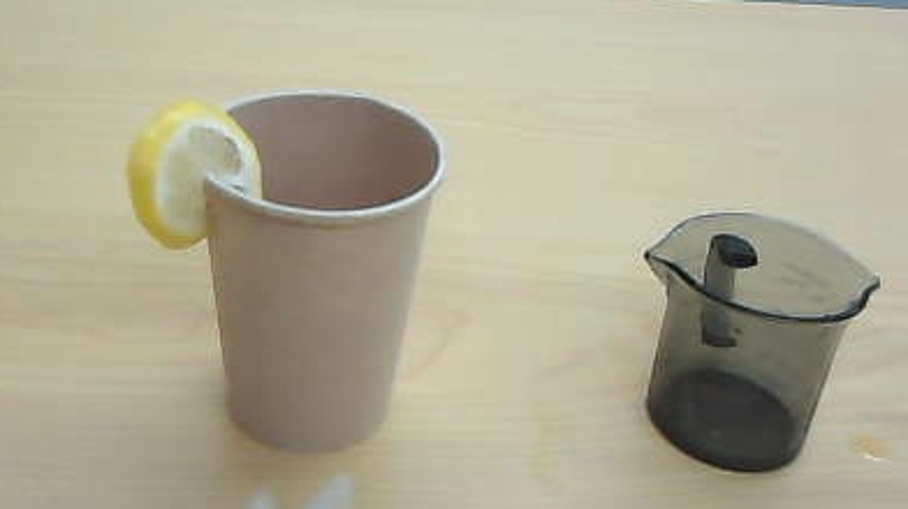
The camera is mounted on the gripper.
(1) What's the biggest dimension of the cup at pixel <316, 257>?
A. 11 cm
B. 18 cm
Solution: A.
(2) For a 3.4 cm opening, is the cup at pixel <316, 257> narrow enough?
A. No
B. Yes
Solution: A.
(3) What depth would a depth sensor at the camera report for the cup at pixel <316, 257>?
A. 28 cm
B. 40 cm
C. 19 cm
Solution: A.
